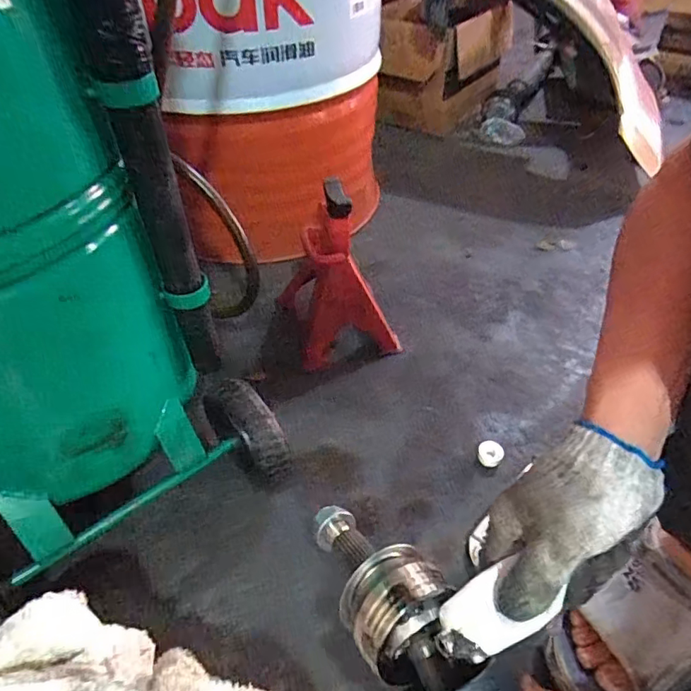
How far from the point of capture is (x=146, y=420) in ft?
1.922

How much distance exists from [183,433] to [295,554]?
0.206m

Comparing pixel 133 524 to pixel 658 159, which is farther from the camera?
pixel 658 159

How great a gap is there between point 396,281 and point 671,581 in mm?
663

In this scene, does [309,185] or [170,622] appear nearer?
[170,622]

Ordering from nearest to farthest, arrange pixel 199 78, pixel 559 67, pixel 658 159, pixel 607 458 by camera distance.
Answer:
pixel 607 458
pixel 199 78
pixel 658 159
pixel 559 67

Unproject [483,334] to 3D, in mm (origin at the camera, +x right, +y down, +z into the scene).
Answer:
(246, -20, 913)

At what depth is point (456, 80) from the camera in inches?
56.99

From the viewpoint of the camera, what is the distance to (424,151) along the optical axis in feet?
5.107

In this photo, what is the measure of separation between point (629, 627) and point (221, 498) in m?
0.484

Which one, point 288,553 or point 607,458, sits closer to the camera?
point 607,458

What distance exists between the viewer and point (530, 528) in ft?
1.095

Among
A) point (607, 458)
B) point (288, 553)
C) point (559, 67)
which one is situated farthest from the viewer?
point (559, 67)

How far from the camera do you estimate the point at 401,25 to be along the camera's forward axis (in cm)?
133.3

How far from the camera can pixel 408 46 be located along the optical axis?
1.328 meters

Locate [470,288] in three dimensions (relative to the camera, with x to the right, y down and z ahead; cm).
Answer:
(24.5, -11.2, 100.4)

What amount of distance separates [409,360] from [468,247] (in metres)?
0.357

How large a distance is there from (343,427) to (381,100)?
3.071 ft

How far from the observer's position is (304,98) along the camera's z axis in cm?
88.7

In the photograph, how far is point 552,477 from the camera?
12.99 inches

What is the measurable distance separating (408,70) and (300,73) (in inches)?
23.77

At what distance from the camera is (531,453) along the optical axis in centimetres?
72.9

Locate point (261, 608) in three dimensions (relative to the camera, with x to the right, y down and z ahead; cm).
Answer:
(-9.7, 30.6, 59.5)
